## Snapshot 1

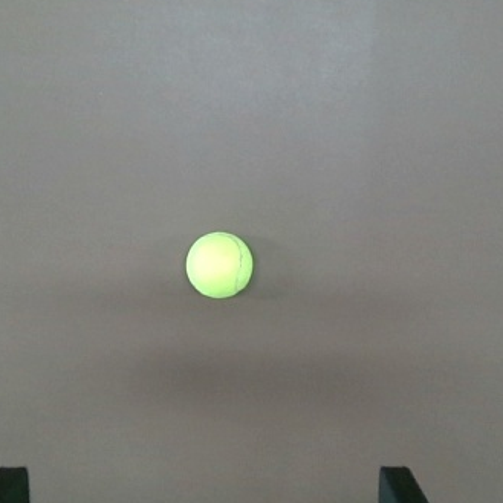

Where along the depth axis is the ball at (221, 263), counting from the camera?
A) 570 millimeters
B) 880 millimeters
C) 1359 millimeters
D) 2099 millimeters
A
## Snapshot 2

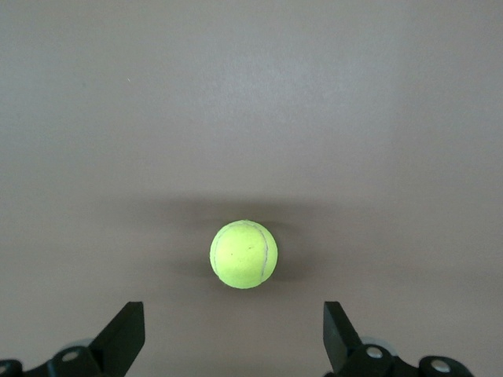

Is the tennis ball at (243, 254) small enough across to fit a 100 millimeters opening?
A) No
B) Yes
B
